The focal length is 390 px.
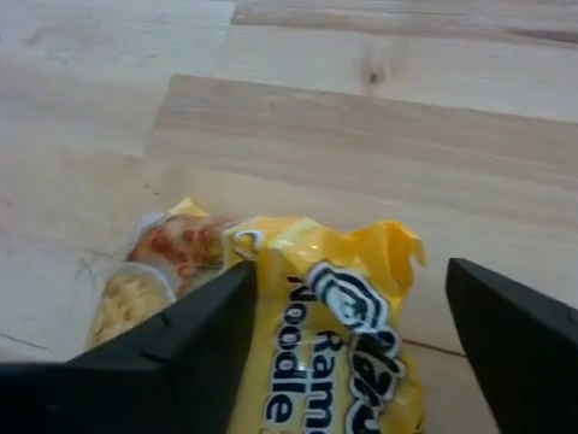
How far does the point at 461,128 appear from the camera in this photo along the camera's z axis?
6.02 inches

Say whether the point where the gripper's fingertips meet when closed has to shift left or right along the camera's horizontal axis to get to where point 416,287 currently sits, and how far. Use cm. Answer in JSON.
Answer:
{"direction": "right", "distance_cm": 2.7}

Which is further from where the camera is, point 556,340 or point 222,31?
point 222,31

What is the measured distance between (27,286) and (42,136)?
7.2cm

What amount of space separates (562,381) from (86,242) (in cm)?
17.9

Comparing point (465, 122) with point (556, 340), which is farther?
point (465, 122)

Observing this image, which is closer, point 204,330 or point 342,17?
point 204,330

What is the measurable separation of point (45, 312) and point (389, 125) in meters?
0.165

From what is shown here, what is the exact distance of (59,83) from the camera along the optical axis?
205mm

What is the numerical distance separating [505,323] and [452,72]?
0.122 metres

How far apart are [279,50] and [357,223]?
3.57 inches

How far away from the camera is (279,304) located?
0.322ft

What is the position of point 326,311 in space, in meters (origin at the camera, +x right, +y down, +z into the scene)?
(0.009, 0.022, 0.093)

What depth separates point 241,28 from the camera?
0.190m

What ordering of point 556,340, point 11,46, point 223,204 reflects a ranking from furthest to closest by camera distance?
point 11,46, point 223,204, point 556,340

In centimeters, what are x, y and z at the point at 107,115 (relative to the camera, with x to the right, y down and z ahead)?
(-8.6, -4.9, 19.4)

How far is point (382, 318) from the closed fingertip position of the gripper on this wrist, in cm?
2.1

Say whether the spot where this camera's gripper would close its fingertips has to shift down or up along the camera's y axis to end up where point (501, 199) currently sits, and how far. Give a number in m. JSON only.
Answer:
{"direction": "up", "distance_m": 0.024}

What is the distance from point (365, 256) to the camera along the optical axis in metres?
0.097

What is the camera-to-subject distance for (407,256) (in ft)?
0.314

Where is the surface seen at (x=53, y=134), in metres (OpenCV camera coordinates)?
(-0.113, -0.040, 0.198)

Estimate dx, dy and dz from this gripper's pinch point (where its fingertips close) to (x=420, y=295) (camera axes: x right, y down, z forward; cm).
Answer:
(2.8, 1.2, 3.3)

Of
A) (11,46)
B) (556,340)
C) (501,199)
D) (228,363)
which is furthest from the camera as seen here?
(11,46)

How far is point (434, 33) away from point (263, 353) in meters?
0.152

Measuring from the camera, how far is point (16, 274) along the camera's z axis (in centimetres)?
18.2

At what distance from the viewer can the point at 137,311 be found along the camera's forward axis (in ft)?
0.404

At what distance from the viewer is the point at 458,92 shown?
15.7 cm
